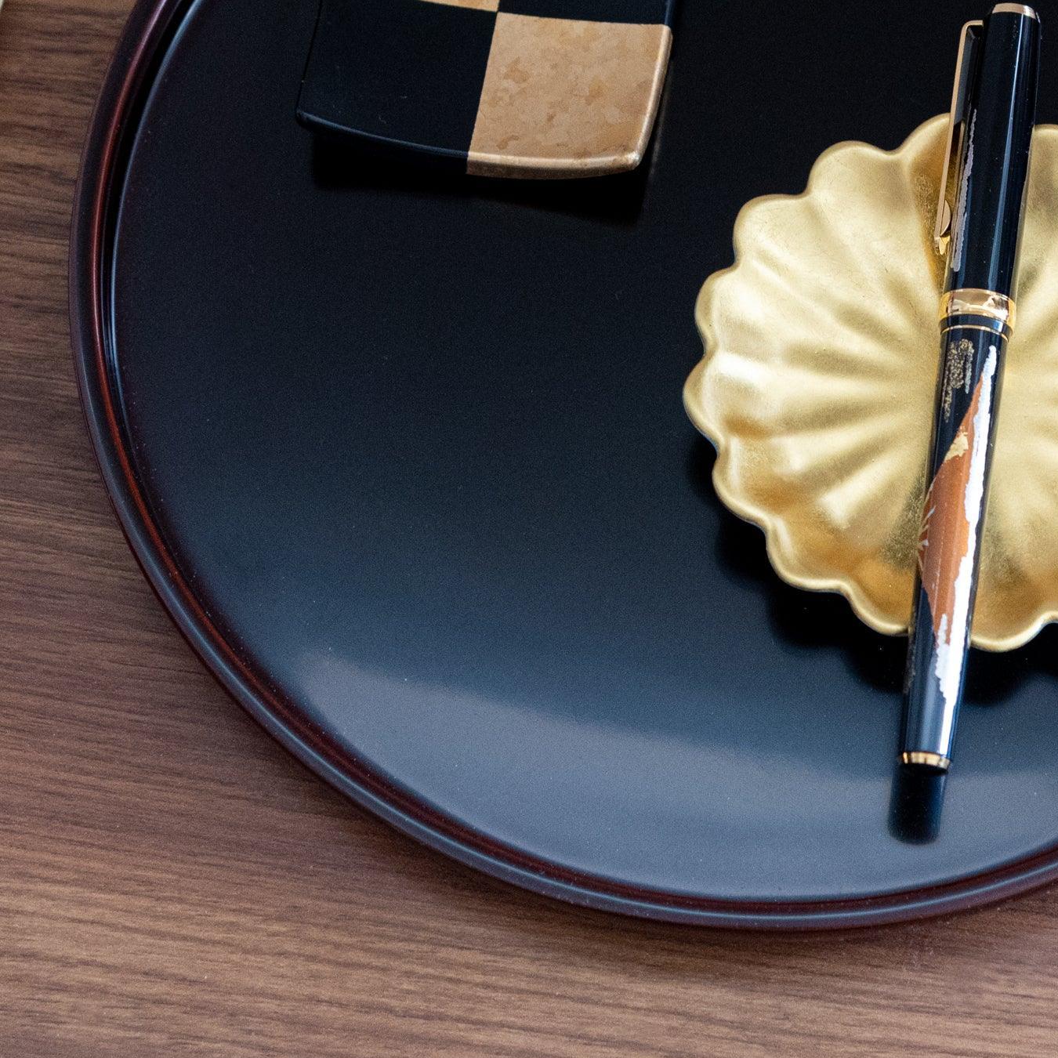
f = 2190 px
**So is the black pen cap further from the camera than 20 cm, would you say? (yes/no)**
yes

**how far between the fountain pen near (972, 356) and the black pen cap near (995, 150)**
about 3.5 cm

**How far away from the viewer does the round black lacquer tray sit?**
about 38.5 cm

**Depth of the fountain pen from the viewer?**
about 35.6 cm

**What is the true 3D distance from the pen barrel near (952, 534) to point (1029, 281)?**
about 5.1 cm

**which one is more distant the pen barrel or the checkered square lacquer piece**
the checkered square lacquer piece

